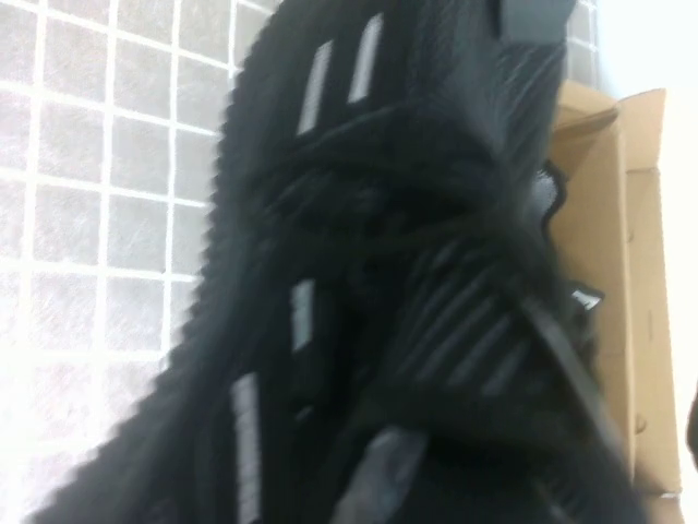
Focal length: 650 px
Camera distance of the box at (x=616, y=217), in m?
The camera sees the box at (x=616, y=217) at a depth of 0.488 m.
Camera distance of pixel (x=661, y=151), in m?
The camera sees pixel (x=661, y=151) at a depth of 0.667 m.
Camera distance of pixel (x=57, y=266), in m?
The camera sees pixel (x=57, y=266) at a depth of 0.364 m.
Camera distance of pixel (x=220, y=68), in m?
The camera sees pixel (x=220, y=68) at a depth of 0.438 m.
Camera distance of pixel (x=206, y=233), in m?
The camera sees pixel (x=206, y=233) at a depth of 0.418 m.
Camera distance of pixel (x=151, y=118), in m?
The camera sees pixel (x=151, y=118) at a depth of 0.405 m.
